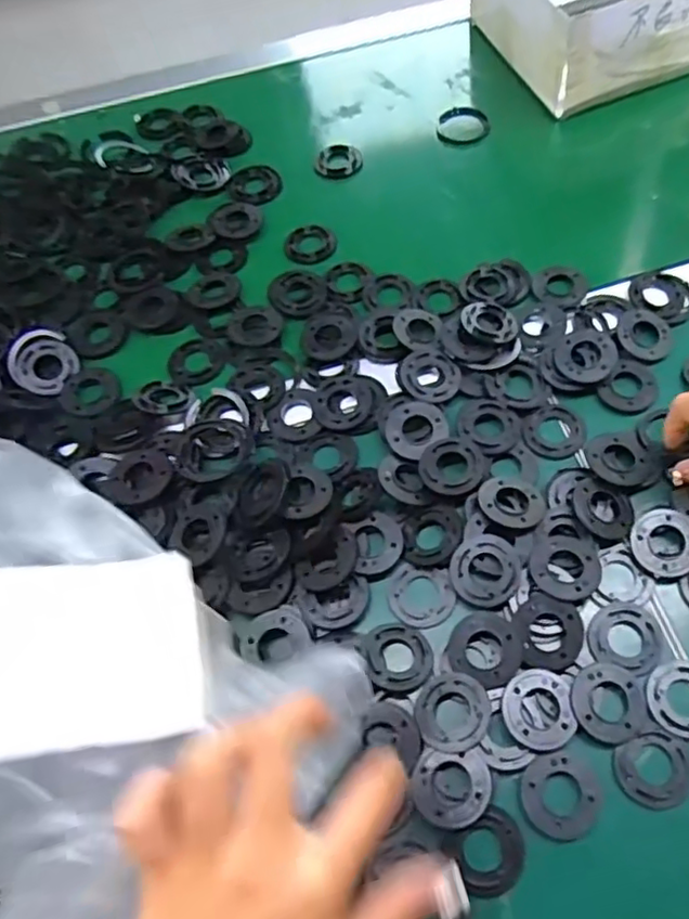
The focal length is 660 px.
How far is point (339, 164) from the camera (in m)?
0.631
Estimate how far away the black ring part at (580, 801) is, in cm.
37.1
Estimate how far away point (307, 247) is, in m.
0.578
